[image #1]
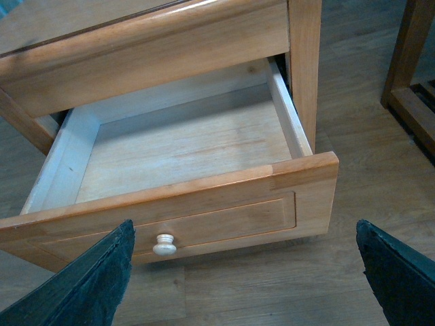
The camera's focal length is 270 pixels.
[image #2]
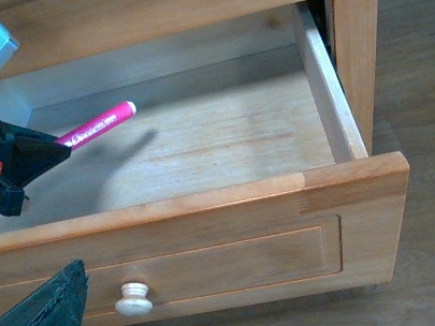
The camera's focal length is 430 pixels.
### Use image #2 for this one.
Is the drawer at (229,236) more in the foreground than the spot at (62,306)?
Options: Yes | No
No

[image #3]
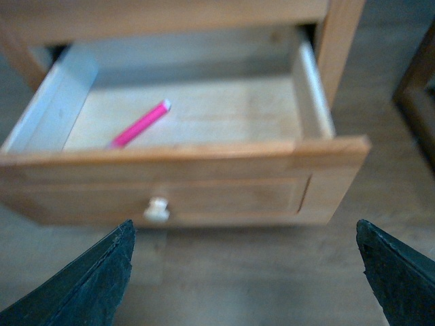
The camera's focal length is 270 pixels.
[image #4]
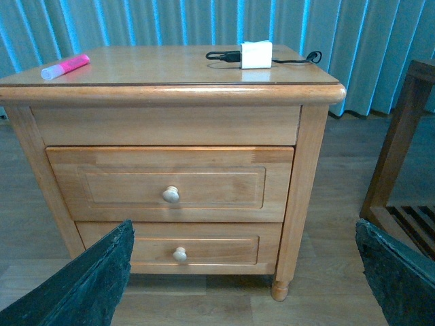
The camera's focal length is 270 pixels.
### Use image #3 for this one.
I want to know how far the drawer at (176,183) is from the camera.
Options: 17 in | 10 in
10 in

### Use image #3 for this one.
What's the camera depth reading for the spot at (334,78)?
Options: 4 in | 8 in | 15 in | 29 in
15 in

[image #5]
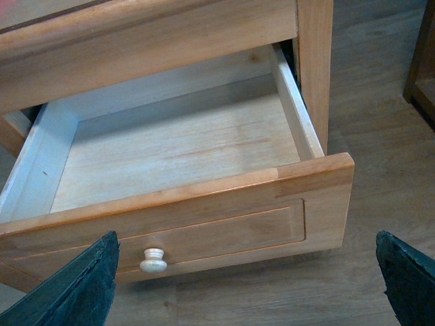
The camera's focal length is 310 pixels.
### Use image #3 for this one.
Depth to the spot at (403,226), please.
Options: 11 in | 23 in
23 in

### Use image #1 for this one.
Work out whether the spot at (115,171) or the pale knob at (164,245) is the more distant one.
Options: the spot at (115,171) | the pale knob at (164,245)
the spot at (115,171)

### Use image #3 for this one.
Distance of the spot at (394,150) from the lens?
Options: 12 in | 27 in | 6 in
27 in

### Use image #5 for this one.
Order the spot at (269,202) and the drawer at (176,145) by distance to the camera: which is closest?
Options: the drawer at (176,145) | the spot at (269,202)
the spot at (269,202)

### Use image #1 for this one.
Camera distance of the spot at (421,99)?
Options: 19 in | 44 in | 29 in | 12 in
29 in

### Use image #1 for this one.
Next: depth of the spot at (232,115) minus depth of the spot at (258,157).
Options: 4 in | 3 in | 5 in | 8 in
3 in

